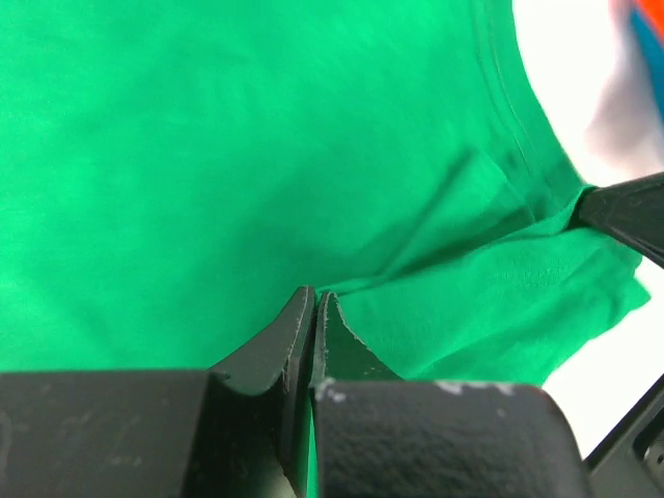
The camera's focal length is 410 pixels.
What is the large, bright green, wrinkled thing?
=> It is a piece of green fabric, such as a cloth or a garment.
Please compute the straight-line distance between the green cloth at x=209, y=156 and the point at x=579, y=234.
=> 17.5cm
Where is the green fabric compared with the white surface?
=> On top of the white surface.
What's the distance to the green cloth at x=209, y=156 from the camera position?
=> 17.4cm
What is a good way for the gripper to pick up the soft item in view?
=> Pinch a raised fold and lift gently.
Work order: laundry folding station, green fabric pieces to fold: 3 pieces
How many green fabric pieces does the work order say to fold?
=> The work order says to fold 3 pieces.
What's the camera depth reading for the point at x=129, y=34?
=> 16.0cm
